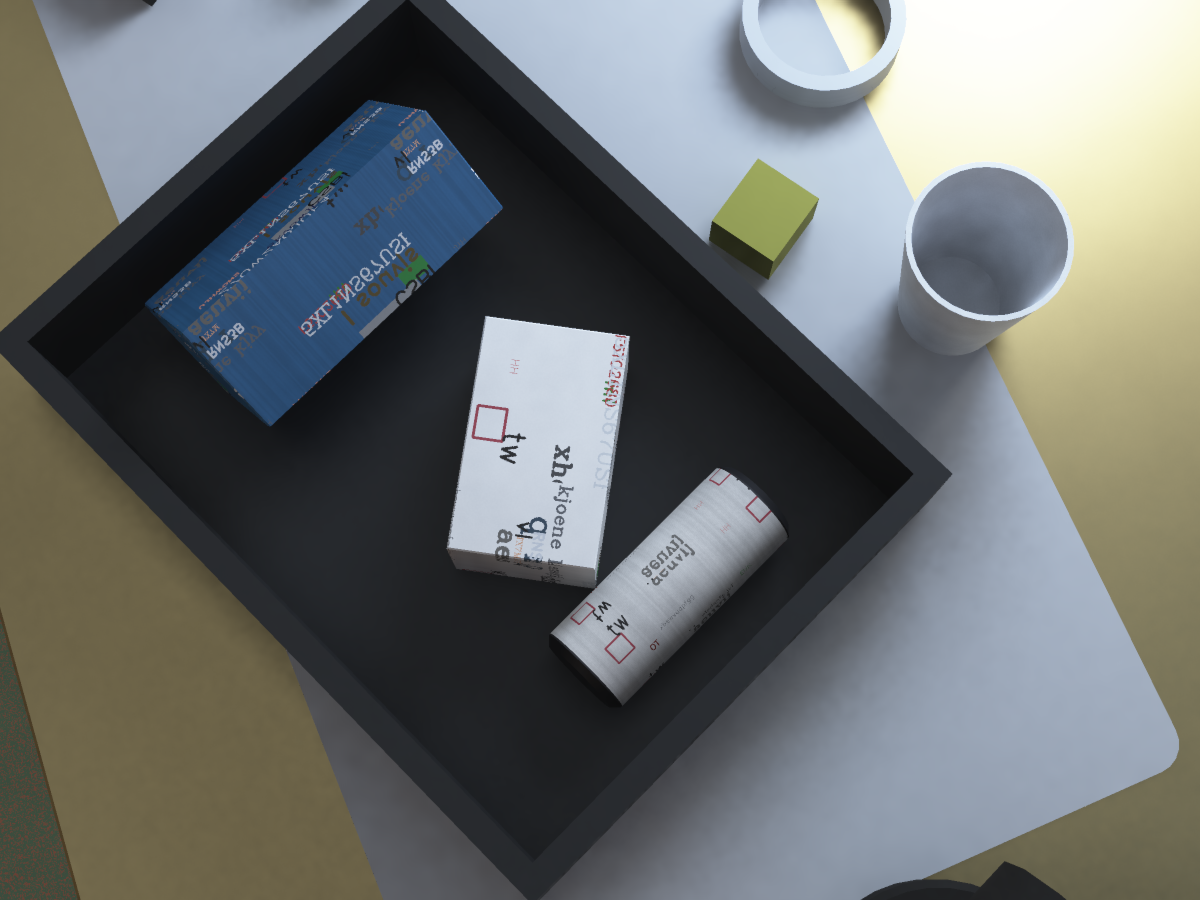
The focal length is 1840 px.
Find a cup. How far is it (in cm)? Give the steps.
Pixel: (980, 255)
Edges: (898, 303), (1056, 196)
Size in pixels = √((1056 - 898)² + (303 - 196)²) = 191 px
Physical size ≈ 10.1 cm
Distance from the camera = focal length × physical size / size in pixels = 1840 × 10.1 / 191 = 97.3 cm
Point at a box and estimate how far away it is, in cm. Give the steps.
Pixel: (539, 452)
Edges: (519, 577), (556, 326)
Size in pixels = √((556 - 519)² + (577 - 326)²) = 254 px
Physical size ≈ 13.2 cm
Distance from the camera = focal length × physical size / size in pixels = 1840 × 13.2 / 254 = 95.6 cm
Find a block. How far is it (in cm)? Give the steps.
Pixel: (763, 218)
Edges: (730, 196), (795, 240)
Size in pixels = √((795 - 730)² + (240 - 196)²) = 78 px
Physical size ≈ 4.3 cm
Distance from the camera = focal length × physical size / size in pixels = 1840 × 4.3 / 78 = 101.4 cm
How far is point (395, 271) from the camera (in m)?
0.946
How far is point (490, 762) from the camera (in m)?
0.973
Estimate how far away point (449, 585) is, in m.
0.995
